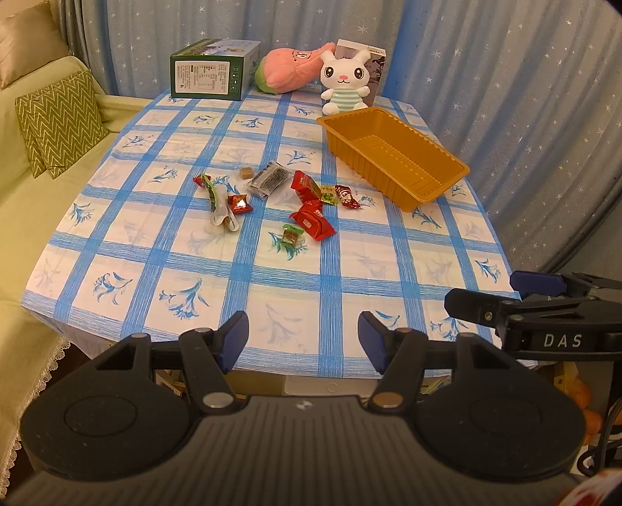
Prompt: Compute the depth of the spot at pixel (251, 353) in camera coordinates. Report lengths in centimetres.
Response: Roughly 30.2 cm.

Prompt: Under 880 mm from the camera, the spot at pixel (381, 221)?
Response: Yes.

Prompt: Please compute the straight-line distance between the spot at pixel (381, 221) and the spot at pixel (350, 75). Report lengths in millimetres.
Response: Roughly 397 mm.

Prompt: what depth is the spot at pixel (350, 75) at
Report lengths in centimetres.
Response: Roughly 61.0 cm.

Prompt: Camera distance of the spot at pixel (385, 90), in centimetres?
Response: Roughly 88.5 cm.

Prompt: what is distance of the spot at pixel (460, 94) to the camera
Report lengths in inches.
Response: Roughly 31.1 in.

